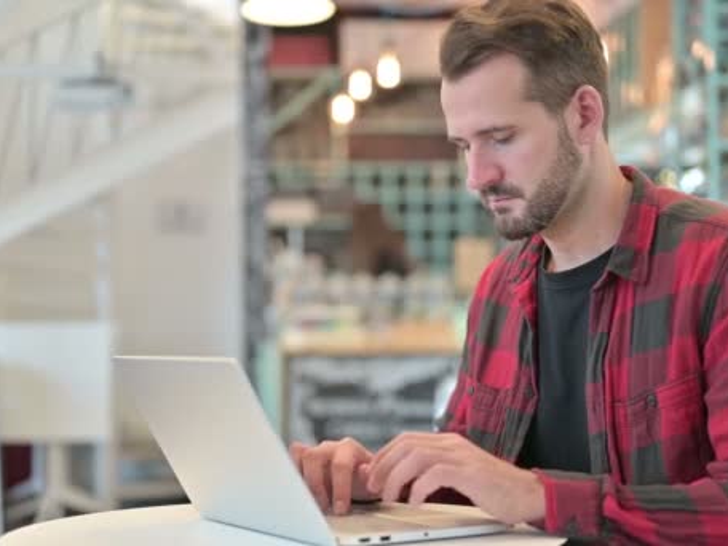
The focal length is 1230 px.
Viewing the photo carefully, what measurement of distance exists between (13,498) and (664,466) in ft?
20.7

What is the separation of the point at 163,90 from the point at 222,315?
1723mm

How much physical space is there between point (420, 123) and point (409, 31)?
5.71 ft

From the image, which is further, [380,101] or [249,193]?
[380,101]

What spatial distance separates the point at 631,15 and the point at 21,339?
4918mm

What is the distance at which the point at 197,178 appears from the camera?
9210mm

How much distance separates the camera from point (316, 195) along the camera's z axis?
35.0 ft

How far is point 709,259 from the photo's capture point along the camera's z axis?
146 centimetres

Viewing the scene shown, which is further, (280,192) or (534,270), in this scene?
(280,192)

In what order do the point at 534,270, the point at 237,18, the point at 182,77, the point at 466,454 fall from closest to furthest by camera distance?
the point at 466,454 < the point at 534,270 < the point at 182,77 < the point at 237,18

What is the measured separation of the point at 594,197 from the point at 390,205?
30.7 feet

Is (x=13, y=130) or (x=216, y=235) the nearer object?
(x=13, y=130)

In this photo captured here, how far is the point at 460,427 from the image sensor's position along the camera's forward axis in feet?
6.05

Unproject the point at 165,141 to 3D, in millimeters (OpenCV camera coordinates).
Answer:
(-1284, -851, 7973)

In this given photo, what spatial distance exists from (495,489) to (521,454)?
1.29 ft

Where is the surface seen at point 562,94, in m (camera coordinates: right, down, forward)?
(0.25, -0.22, 1.53)

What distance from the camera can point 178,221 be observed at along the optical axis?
9.13 meters

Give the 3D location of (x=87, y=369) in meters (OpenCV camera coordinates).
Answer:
(-1.47, 0.51, 6.56)

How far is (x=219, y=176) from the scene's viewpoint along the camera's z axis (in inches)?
366

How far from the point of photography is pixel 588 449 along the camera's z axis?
1.62m

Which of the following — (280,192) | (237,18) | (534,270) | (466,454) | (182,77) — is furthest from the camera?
(280,192)

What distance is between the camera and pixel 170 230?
912cm

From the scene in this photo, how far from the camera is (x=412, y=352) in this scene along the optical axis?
6.61m
